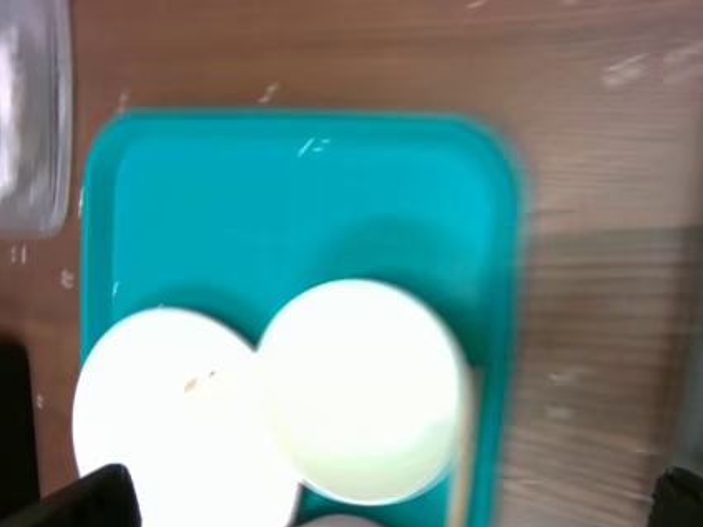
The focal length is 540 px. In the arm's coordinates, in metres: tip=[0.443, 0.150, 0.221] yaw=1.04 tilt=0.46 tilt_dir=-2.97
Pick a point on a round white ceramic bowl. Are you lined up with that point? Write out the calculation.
Round white ceramic bowl: at (366, 374)
Where the gripper would land: (513, 328)
Error right in the image ≈ -0.069 m
Error up in the image ≈ -0.020 m
Image right, in the arm's axes = (cos(yaw), sin(yaw)) = (cos(1.04), sin(1.04)) = (0.506, 0.862)
Image up, in the arm's axes = (-sin(yaw), cos(yaw)) = (-0.862, 0.506)
Move = error right × image right + error up × image up = -0.069 × (0.506, 0.862) + (-0.020) × (-0.862, 0.506) = (-0.018, -0.070) m
Target = tip + move = (0.443, 0.150) + (-0.018, -0.070) = (0.425, 0.080) m
Distance to move = √((-0.018)² + (-0.070)²) = 0.072 m
Lined up (within 0.02 m)? 0.072 ≥ 0.02, so no
